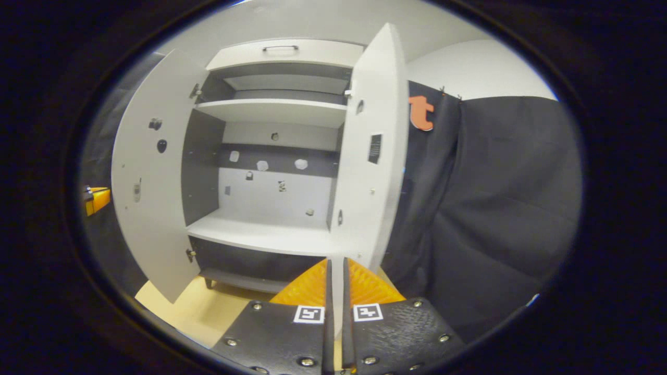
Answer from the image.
So how far away from us is pixel [465, 226] in this picture? Measure in cm. A rough figure will do. Leave out the unit.

62

How far from the camera would you say pixel [340, 78] is? Measure in cm. A rough figure will do. Leave out the unit.

40

Which is nearest the camera out of pixel [272, 113] and pixel [318, 65]?

pixel [318, 65]

More than 100 cm between the camera and pixel [423, 165]?

No

Report the point-to-point distance between pixel [272, 113] and pixel [430, 123]. Measure in cm. A rough figure will do. Leave out the unit.

79

